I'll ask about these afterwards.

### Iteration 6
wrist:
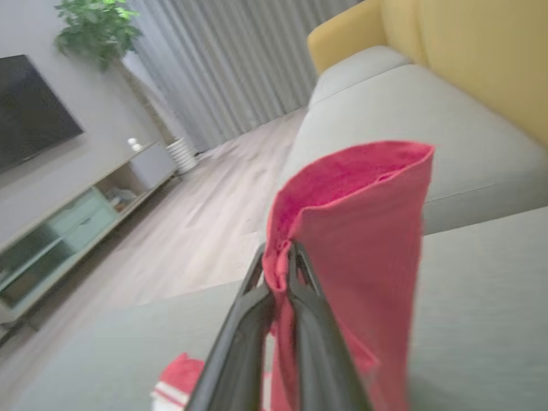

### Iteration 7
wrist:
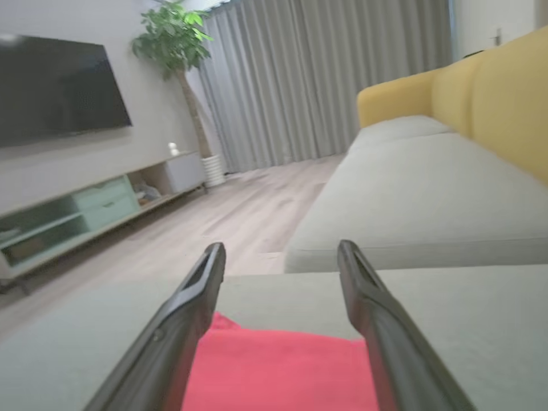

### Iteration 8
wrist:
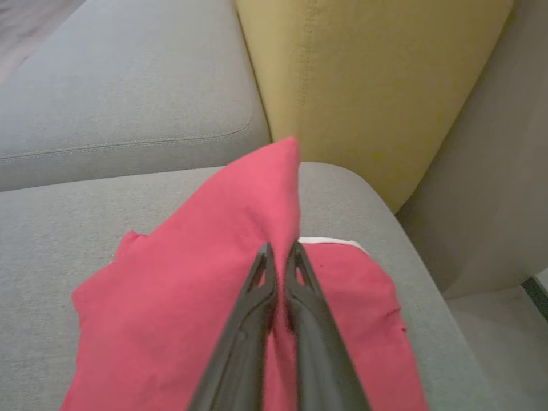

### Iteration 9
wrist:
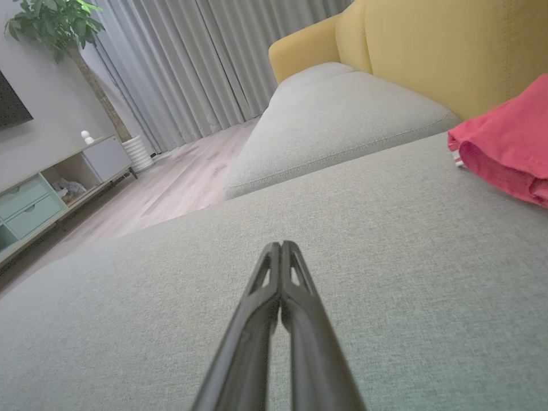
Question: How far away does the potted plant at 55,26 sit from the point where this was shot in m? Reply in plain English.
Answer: The depth is 2.52 m.

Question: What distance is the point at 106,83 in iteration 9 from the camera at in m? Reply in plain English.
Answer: It's roughly 3.42 m from the lens.

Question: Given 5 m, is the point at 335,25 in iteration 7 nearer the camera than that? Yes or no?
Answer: Yes

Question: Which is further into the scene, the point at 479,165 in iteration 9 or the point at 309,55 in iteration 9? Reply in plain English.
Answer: The point at 309,55 in iteration 9 is the farther one.

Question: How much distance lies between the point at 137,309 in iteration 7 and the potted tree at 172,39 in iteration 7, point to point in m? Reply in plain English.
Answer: Best guess: 3.11 m.

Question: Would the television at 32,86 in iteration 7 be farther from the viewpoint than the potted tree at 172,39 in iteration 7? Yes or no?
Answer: No

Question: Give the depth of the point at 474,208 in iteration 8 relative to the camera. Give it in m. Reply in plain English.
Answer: Close to 0.48 m.

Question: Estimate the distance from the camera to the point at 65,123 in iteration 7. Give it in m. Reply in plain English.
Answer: 2.08 m or so.

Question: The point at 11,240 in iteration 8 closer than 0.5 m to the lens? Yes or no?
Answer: Yes

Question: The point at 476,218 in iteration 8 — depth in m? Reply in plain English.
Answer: The camera is 0.48 m from the point at 476,218 in iteration 8.

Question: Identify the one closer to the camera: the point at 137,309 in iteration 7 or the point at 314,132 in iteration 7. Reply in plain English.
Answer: That's the point at 137,309 in iteration 7.

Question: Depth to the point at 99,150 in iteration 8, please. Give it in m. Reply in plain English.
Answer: I'd estimate 0.46 m.

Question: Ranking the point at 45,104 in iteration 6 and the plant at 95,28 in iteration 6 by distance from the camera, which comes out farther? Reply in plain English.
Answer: The plant at 95,28 in iteration 6, I'd say.

